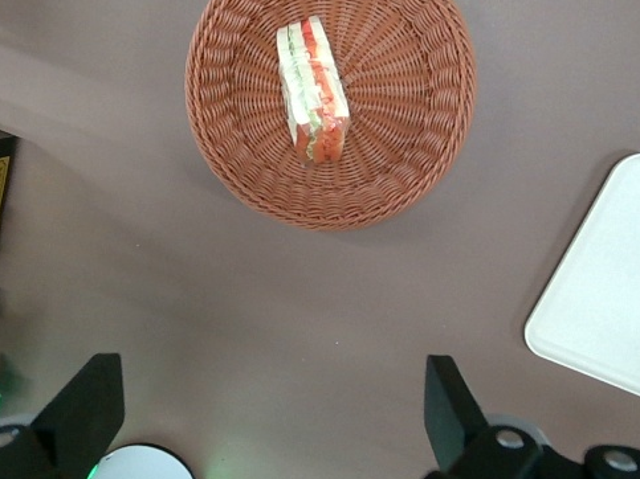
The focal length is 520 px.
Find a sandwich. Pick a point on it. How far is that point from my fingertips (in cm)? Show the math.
Where the fingertips would meet: at (278, 362), depth ≈ 16.3 cm
Sandwich: at (313, 91), depth ≈ 46.0 cm
Forward = object depth − fingertip depth = 46.0 − 16.3 = 29.7 cm
Right of the fingertips ≈ 1.0 cm
Down from the fingertips ≈ -14.7 cm
Total distance = √(forward² + right² + down²) = √(29.7² + 1.0² + (-14.7)²) = 33.2 cm
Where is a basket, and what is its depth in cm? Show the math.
Position in the image: (233, 166)
Edge pixels: (186, 82), (476, 82)
Size in pixels = 476 − 186 = 290 px
True size ≈ 29.1 cm
Depth = focal length × true size ÷ size in pixels = 520 × 29.1 ÷ 290 = 52.2 cm
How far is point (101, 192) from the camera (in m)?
0.62
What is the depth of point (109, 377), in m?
0.14
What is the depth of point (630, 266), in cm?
58.7
